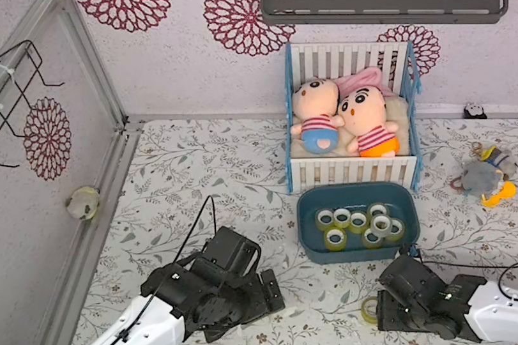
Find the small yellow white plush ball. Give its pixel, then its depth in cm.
(84, 201), 104.7 cm
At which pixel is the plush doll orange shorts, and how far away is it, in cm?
(363, 114), 104.2 cm
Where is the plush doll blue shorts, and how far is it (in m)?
(316, 106), 1.082 m
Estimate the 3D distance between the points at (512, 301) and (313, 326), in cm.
42.9
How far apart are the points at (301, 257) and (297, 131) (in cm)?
28.8
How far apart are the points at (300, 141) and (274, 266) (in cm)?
28.2
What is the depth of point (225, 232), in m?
0.644
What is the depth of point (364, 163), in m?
1.029
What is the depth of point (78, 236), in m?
1.076
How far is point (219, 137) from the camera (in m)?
1.204
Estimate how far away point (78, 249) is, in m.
1.052
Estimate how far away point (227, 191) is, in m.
1.102
